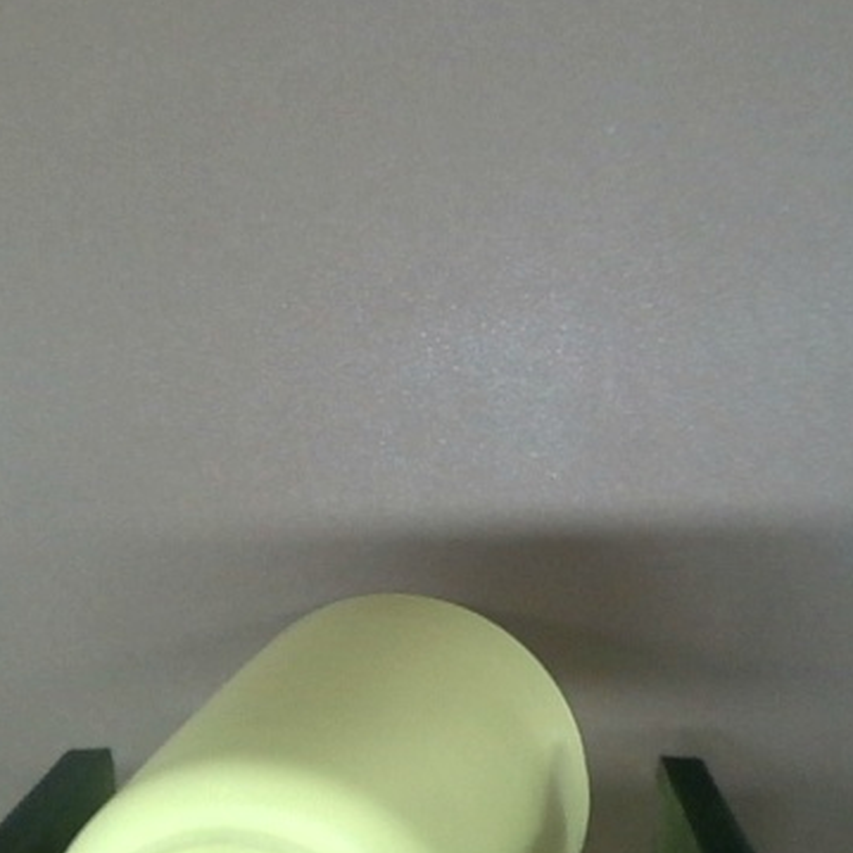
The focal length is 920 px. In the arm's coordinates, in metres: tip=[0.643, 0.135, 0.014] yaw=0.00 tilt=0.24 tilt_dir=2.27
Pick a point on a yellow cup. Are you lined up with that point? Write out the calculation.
Yellow cup: pixel (343, 825)
Where the gripper would land: (394, 780)
Gap right in the image ~ 0.008 m (measured parallel to the ground, though from here the point appears left of the landing spot)
Gap up in the image ~ 0.012 m (measured parallel to the ground, though from here the point appears below the landing spot)
Image right, in the arm's axes = (cos(yaw), sin(yaw)) = (cos(0.00), sin(0.00)) = (1.000, 0.000)
Image up, in the arm's axes = (-sin(yaw), cos(yaw)) = (0.000, 1.000)
Move = gap right * image right + gap up * image up = 0.008 * (1.000, 0.000) + 0.012 * (0.000, 1.000) = (0.008, 0.012) m
New position = tip + move = (0.643, 0.135) + (0.008, 0.012) = (0.651, 0.147) m
Distance to move = sqrt(0.008**2 + 0.012**2) = 0.014 m
Lined up (within 0.02 m)? 0.014 < 0.02, so yes
